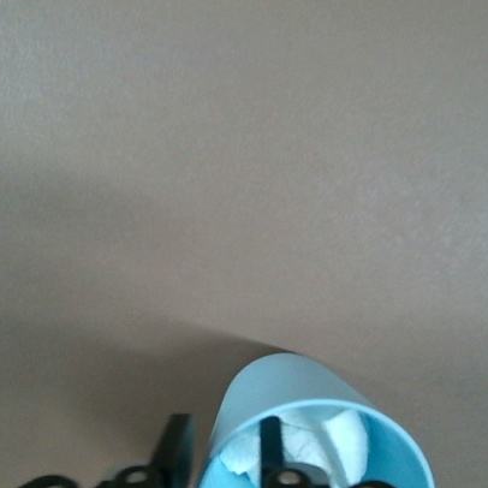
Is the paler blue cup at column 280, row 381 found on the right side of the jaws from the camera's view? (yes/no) Yes.
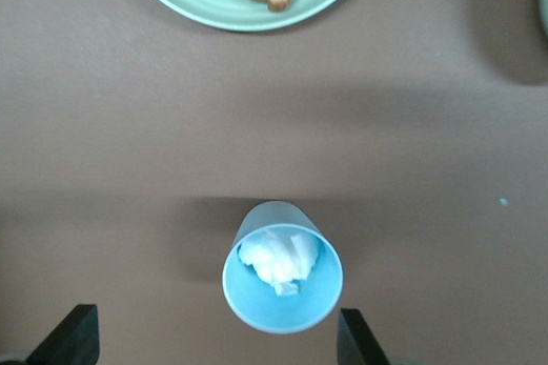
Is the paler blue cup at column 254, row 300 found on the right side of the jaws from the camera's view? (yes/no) Yes.
